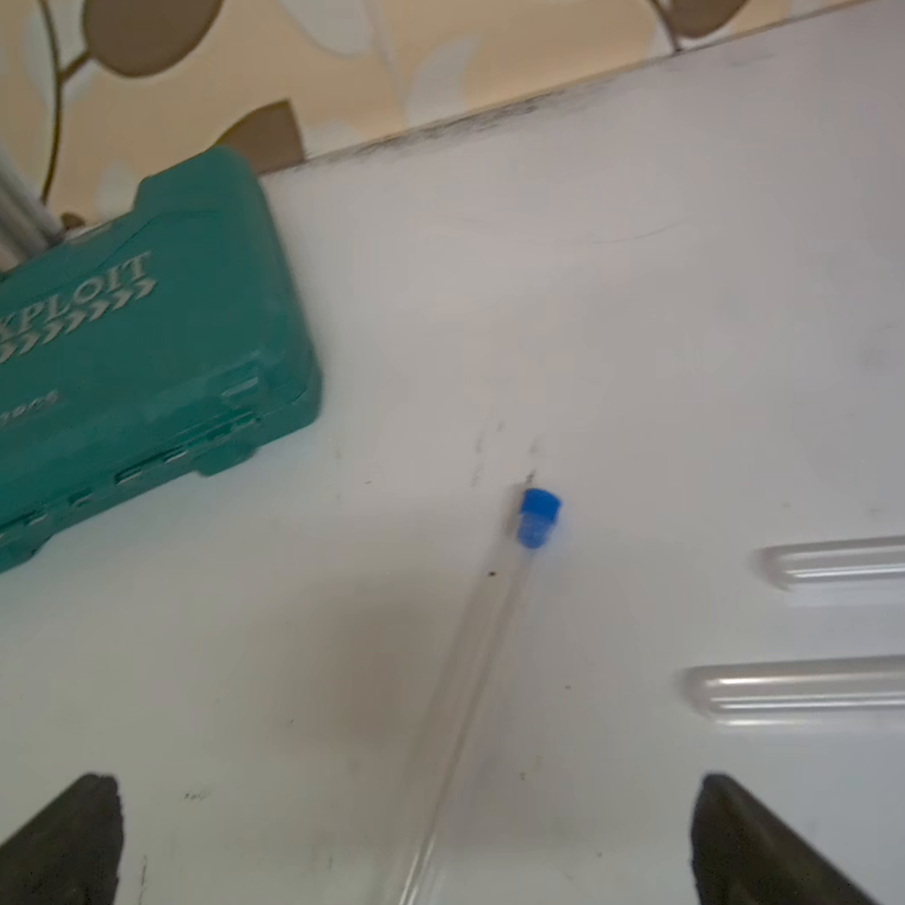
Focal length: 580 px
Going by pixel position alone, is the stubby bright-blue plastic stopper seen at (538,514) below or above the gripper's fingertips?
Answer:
In the image, the stubby bright-blue plastic stopper seen at (538,514) is above the gripper's fingertips.
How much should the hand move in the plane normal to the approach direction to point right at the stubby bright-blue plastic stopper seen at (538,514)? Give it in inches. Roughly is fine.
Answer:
It's 2 in to the right and 1 in down.
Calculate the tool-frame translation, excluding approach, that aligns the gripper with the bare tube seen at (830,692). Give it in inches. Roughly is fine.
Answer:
To center the bare tube seen at (830,692) on the tool axis, the gripper moves 6 in to the right and 2 in down.
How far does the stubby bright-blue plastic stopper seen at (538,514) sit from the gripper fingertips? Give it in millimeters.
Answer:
Roughly 152 mm.
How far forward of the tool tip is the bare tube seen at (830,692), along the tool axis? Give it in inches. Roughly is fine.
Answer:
About 3 in.
